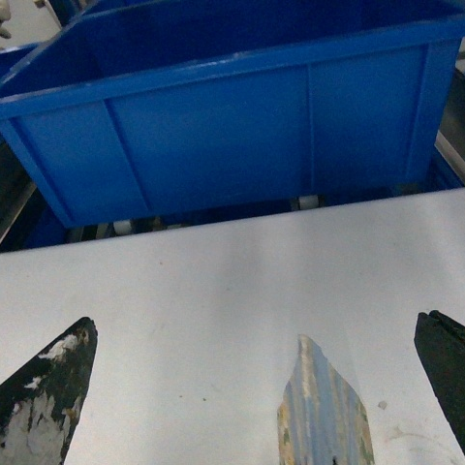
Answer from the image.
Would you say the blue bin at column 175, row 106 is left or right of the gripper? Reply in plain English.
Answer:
The lateral correction needed for the blue bin at column 175, row 106 is to the left.
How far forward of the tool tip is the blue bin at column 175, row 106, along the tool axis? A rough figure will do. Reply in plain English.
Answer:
Looking down the gripper's axis, the fingertips are behind the blue bin at column 175, row 106 by 31 centimetres.
